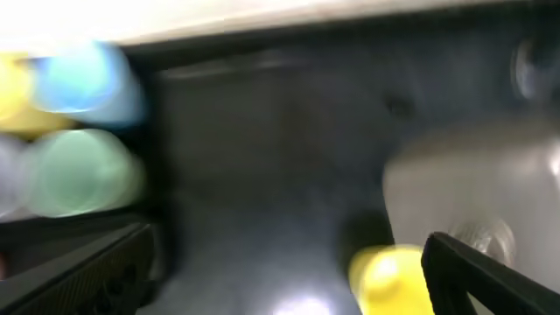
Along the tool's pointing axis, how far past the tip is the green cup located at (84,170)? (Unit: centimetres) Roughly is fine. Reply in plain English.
In the gripper's forward direction, the gap from the tips to the green cup located at (84,170) measures 14 centimetres.
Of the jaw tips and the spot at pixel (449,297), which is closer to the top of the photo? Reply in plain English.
The jaw tips are closer to the top edge than the spot at pixel (449,297).
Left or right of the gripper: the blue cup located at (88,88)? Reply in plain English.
To grasp the blue cup located at (88,88), the jaws have to slide left.
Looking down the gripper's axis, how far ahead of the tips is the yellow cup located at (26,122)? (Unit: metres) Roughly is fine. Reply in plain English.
Moving straight along its axis, the tool tip reaches the level of the yellow cup located at (26,122) after 0.17 metres.
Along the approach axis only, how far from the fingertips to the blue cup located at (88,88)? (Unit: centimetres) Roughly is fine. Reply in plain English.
The remaining forward travel before the fingers are even with the blue cup located at (88,88) is 18 centimetres.
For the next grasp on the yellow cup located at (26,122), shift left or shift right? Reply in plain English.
Relative to my fingers, the yellow cup located at (26,122) is on my left.
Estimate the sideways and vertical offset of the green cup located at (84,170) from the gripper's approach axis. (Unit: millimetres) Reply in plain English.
Aligning the claw with the green cup located at (84,170) in the tool frame takes 177 millimetres to the left and 46 millimetres down.
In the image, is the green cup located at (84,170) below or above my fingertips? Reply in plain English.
In the image, the green cup located at (84,170) is above the fingertips.
